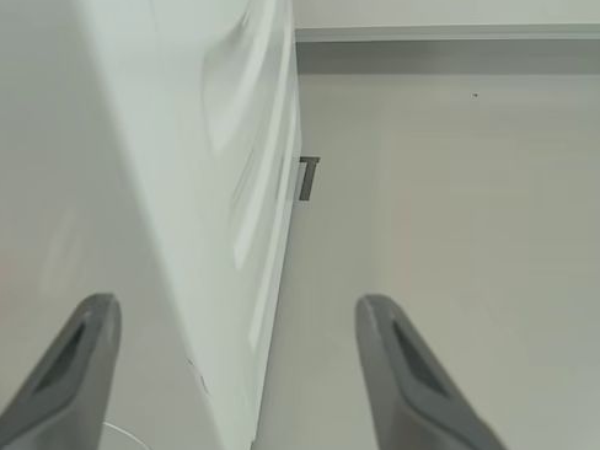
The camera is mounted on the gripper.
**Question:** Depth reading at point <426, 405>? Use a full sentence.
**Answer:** Point <426, 405> appears at a camera distance of 8.9 cm.

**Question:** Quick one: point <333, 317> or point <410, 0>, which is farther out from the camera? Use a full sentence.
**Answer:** Of point <410, 0> and point <333, 317>, the one with the larger depth is point <410, 0>.

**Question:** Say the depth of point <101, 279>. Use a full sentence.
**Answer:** From the lens, point <101, 279> is about 27.2 cm away.

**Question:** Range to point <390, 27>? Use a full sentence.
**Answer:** Along the camera's viewing axis, point <390, 27> is 84.6 cm out.

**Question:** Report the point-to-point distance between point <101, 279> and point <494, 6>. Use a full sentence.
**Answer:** Point <101, 279> and point <494, 6> are 70.1 cm apart.

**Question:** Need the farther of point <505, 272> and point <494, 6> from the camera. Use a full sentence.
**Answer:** Depth comparison of point <505, 272> and point <494, 6>: the farther is point <494, 6>.

